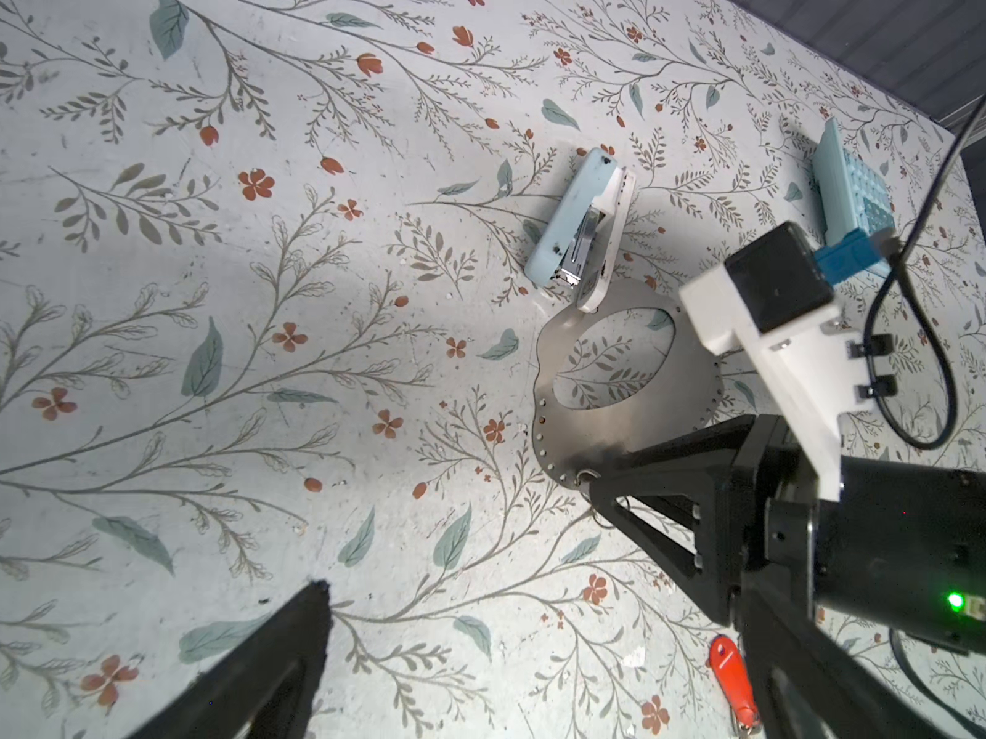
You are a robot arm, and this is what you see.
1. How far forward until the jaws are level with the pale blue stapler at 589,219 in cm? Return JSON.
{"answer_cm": 22}
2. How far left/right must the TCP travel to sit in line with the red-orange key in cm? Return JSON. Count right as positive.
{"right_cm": 12}
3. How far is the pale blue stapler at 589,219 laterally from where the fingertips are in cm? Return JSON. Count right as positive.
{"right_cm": 4}
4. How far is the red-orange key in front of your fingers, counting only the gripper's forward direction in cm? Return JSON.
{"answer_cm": 9}
